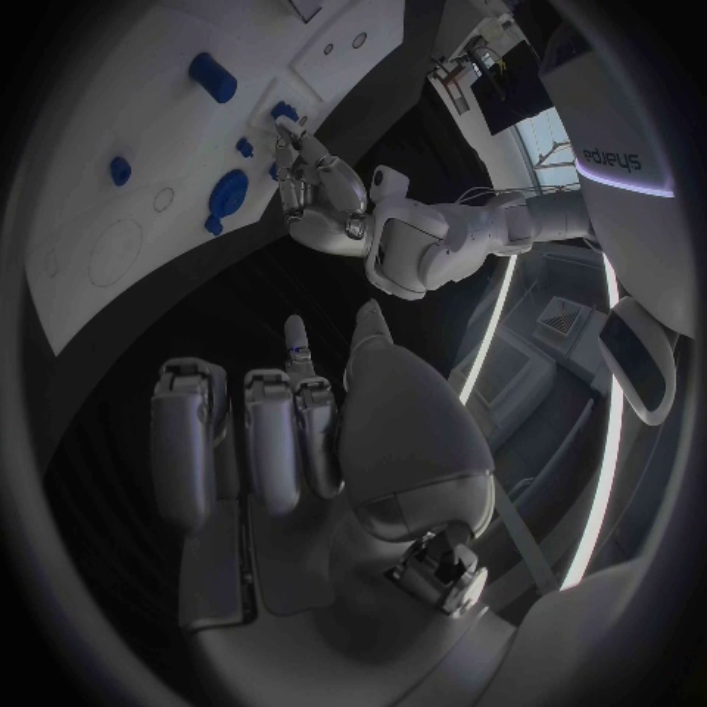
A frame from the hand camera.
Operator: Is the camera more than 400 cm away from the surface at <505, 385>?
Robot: No
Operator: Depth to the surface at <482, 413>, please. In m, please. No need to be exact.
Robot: Around 2.22 m
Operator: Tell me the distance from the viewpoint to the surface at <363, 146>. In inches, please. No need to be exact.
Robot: Around 19 in
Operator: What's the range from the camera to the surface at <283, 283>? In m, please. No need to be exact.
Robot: Around 0.74 m
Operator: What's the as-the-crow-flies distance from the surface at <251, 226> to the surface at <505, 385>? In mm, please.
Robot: Around 2940 mm
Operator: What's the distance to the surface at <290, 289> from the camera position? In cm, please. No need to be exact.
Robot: Around 77 cm
